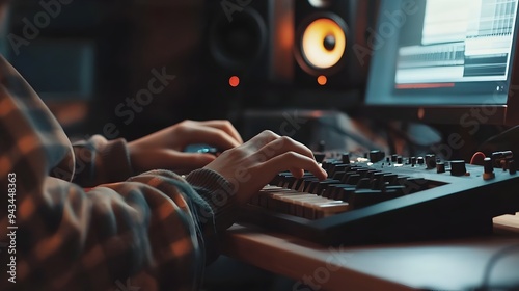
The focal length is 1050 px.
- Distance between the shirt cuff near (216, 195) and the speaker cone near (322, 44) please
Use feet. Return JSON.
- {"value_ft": 3.4}
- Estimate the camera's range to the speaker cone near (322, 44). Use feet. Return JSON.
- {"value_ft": 7.8}
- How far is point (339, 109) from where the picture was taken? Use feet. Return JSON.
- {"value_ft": 7.9}
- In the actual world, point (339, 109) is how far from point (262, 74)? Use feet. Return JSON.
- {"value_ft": 0.7}
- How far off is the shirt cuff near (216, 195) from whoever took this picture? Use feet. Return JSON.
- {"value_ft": 4.6}
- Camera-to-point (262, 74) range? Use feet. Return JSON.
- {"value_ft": 8.0}
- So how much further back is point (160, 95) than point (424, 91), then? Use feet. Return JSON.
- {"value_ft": 2.0}
